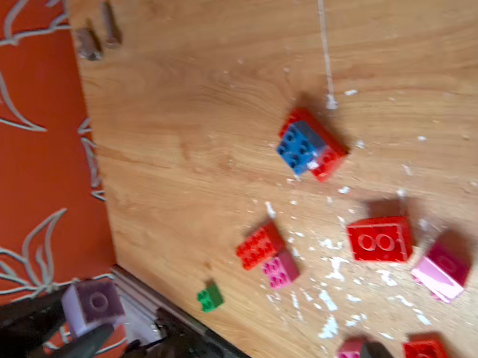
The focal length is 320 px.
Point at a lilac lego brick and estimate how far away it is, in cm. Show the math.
Location: (92, 304)
Endpoints: (84, 281), (98, 325)
Size in the image = sqrt((98 - 84)^2 + (325 - 281)^2) = 46 px
Physical size ≈ 3.2 cm
Depth = focal length * physical size / size in the image = 320 * 3.2 / 46 = 22.3 cm
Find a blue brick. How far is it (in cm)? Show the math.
Location: (303, 146)
Endpoints: (285, 131), (313, 161)
Size in the image = sqrt((313 - 285)^2 + (161 - 131)^2) = 41 px
Physical size ≈ 3.6 cm
Depth = focal length * physical size / size in the image = 320 * 3.6 / 41 = 28.1 cm
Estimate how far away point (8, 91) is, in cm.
60.3
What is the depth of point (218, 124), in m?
0.401
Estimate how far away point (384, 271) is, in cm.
29.7
